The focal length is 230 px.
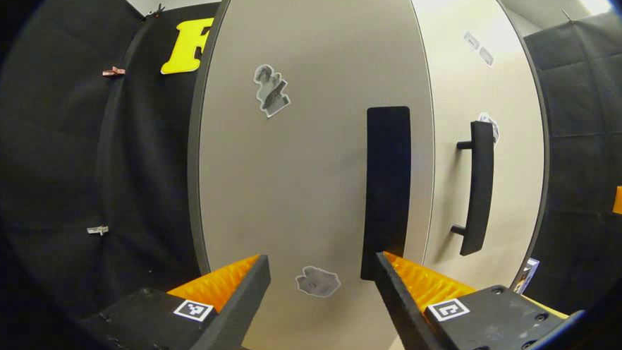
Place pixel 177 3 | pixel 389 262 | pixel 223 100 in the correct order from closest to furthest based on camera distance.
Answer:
1. pixel 389 262
2. pixel 223 100
3. pixel 177 3

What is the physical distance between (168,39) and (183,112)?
427mm

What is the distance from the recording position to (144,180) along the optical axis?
2.308 ft

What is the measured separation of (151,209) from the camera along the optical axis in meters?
0.718

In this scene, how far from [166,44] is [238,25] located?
0.791 metres

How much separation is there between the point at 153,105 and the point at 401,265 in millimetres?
945

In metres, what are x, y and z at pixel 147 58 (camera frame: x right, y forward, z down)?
(-0.721, 0.648, -0.534)

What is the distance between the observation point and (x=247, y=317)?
0.310 feet

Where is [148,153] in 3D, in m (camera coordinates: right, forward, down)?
(-0.624, 0.698, -0.072)

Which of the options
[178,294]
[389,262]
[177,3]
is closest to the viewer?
[178,294]

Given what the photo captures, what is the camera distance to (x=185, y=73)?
69.7 cm

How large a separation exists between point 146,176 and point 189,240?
12.87 inches

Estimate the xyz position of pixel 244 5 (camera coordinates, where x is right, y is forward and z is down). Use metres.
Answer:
(-0.101, 0.225, -0.269)

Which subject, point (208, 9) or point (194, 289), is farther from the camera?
point (208, 9)

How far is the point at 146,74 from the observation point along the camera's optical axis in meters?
0.657

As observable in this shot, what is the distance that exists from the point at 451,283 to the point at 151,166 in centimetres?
92.1

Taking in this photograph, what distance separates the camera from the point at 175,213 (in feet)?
2.428

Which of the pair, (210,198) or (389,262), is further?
(210,198)

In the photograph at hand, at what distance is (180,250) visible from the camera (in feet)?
2.473

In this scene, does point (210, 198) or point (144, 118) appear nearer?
point (210, 198)

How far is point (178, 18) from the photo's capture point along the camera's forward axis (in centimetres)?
66.3

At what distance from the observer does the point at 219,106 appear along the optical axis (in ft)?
0.780

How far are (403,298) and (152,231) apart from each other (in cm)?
95.7
